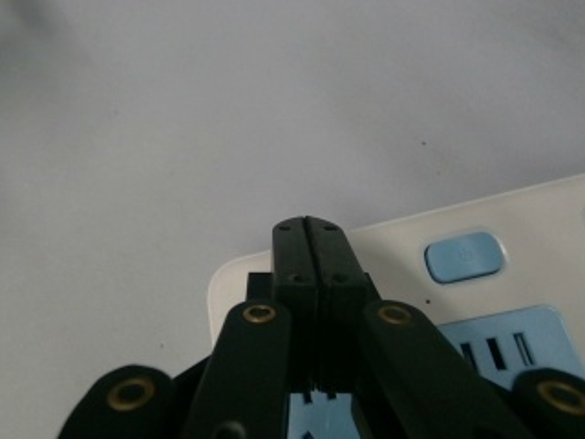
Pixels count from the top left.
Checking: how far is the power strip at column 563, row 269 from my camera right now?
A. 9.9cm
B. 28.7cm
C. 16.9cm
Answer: A.
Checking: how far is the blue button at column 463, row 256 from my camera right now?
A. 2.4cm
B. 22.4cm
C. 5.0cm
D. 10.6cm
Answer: D.
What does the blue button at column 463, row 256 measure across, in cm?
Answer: 1.1cm
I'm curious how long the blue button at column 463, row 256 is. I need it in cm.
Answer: 1.8cm
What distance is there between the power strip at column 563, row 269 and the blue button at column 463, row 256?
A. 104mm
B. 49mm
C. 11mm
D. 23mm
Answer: D.
